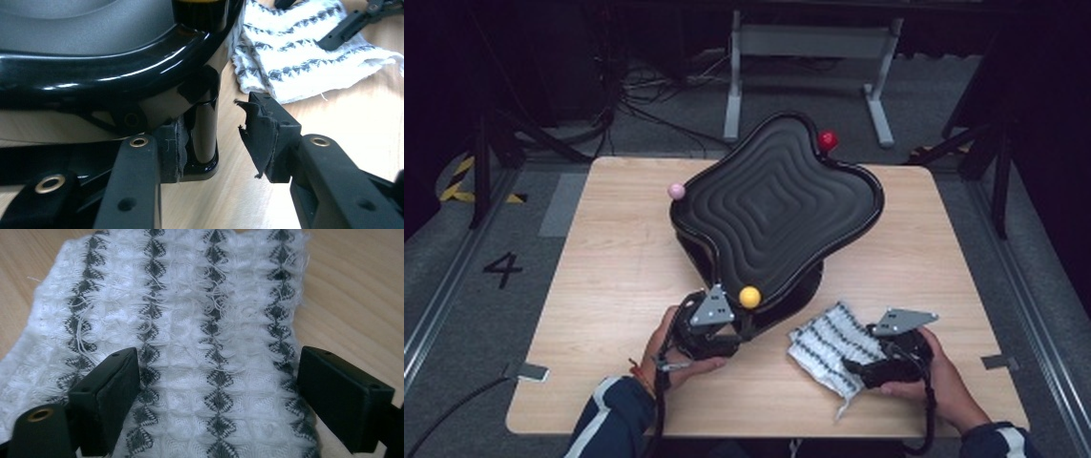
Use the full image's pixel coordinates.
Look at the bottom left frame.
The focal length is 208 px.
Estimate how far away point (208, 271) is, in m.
0.114
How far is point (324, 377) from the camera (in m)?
0.077
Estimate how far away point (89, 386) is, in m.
0.060
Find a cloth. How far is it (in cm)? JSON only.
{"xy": [191, 300], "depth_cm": 10.7}
